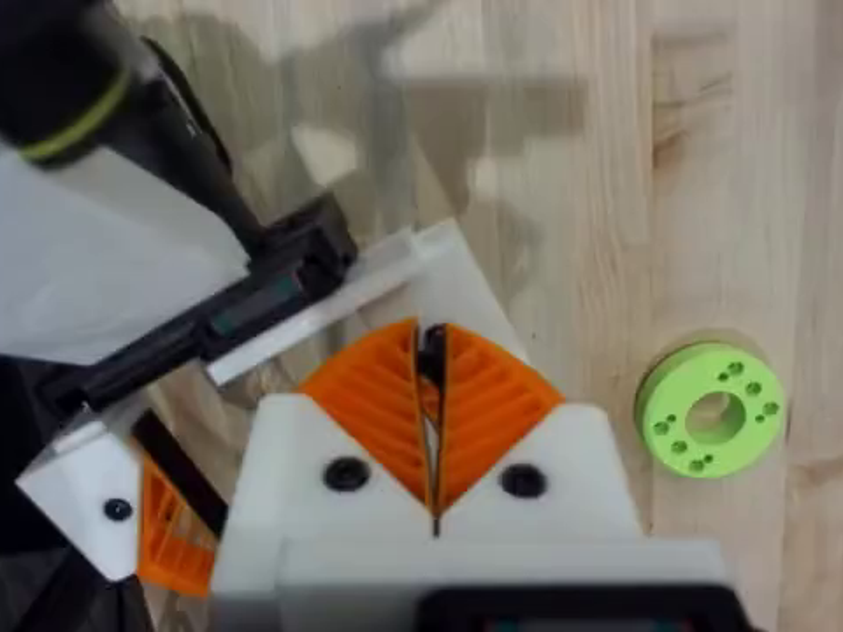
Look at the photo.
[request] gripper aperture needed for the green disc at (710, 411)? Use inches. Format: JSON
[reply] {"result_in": 3}
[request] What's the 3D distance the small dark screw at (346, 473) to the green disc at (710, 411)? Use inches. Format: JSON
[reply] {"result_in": 14}
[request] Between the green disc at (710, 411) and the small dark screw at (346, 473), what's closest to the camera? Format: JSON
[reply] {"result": "small dark screw"}
